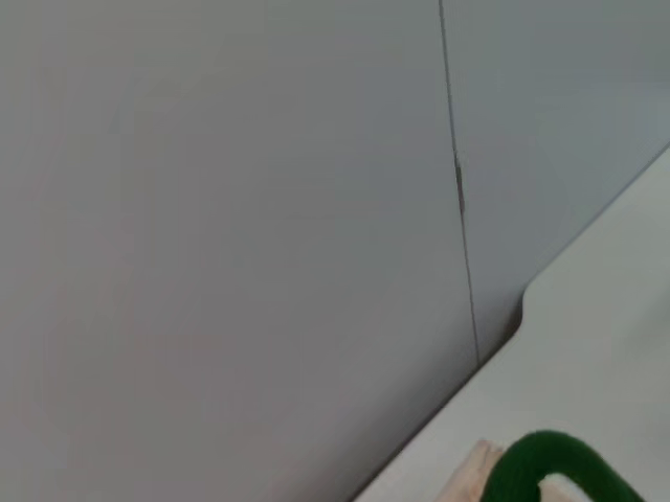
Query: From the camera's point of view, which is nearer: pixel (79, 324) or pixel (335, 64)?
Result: pixel (79, 324)
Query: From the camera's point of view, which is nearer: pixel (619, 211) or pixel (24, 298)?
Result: pixel (24, 298)
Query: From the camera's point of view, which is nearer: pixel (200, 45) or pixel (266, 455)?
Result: pixel (200, 45)
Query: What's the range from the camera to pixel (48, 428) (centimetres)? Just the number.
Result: 27.6
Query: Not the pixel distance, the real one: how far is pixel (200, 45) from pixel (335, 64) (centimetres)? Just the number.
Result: 7.7
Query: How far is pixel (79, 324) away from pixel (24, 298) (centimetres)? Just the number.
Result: 2.7
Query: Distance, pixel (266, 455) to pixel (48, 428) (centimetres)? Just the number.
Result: 14.4
